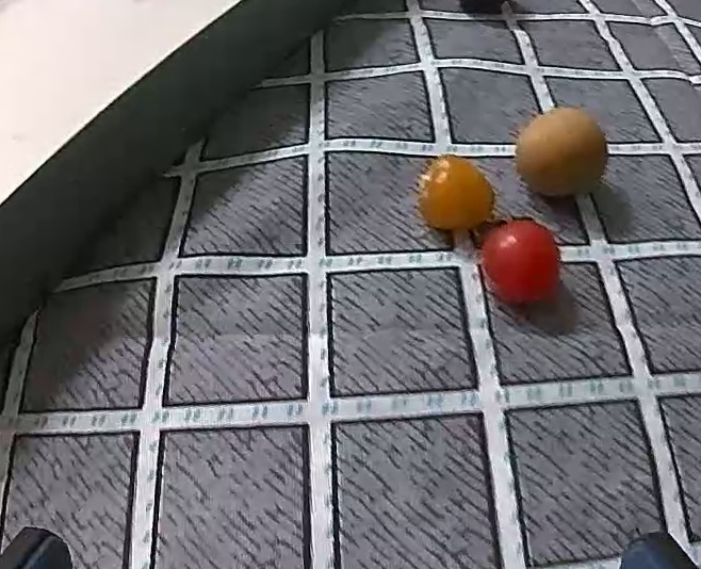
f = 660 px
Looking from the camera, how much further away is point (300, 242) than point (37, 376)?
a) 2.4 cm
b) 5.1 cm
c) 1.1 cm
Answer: a) 2.4 cm
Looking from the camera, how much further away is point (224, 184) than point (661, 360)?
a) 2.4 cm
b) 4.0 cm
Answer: b) 4.0 cm
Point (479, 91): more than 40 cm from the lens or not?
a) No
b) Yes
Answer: a) No
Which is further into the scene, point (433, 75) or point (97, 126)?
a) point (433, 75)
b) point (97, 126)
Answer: a) point (433, 75)
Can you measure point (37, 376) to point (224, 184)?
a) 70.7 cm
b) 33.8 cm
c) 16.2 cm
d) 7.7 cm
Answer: d) 7.7 cm
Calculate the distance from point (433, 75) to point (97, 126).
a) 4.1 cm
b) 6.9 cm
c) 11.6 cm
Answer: c) 11.6 cm
